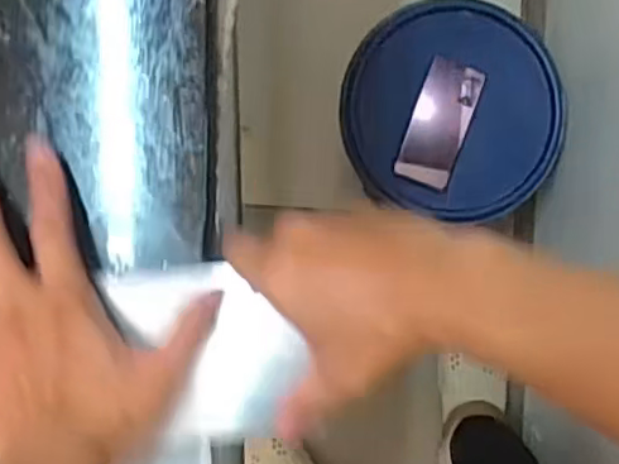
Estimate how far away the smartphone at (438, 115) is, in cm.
103.6
